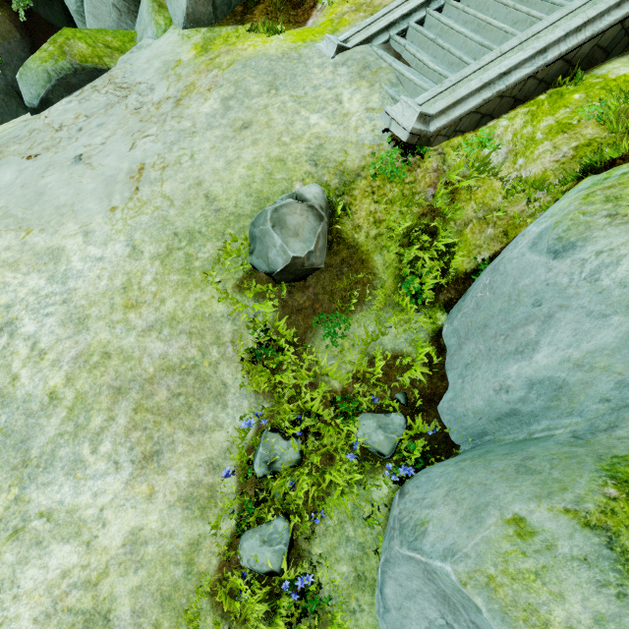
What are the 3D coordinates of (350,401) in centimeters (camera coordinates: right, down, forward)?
(51, 123, 445)

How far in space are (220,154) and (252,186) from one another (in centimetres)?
82

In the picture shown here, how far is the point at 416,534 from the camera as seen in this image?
270 cm

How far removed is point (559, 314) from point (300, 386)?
125 inches

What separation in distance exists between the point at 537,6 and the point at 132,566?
997 centimetres

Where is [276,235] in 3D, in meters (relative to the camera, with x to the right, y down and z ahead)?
(-0.45, -0.95, 3.78)

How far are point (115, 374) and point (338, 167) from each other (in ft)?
14.6

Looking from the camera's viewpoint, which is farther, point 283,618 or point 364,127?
point 364,127

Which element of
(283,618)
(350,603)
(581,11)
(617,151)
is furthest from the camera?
(581,11)

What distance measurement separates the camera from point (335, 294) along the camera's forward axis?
15.8 feet

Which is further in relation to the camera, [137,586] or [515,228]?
[515,228]

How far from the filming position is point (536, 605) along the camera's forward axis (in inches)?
77.6

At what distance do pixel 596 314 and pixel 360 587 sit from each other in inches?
154

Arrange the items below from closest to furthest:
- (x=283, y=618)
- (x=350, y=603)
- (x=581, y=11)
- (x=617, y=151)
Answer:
(x=283, y=618) < (x=350, y=603) < (x=617, y=151) < (x=581, y=11)

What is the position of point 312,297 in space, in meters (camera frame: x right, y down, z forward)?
(-0.04, -0.26, 4.76)

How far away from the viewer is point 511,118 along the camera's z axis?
4.96 metres

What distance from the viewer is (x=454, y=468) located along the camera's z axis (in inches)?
124

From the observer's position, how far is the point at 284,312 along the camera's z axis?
4.70 metres

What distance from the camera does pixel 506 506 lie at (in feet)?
7.46

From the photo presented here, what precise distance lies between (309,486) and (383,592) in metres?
1.31

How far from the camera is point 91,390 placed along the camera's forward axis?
4172 mm

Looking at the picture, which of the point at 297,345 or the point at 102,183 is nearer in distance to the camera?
the point at 297,345

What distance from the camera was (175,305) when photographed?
451 centimetres
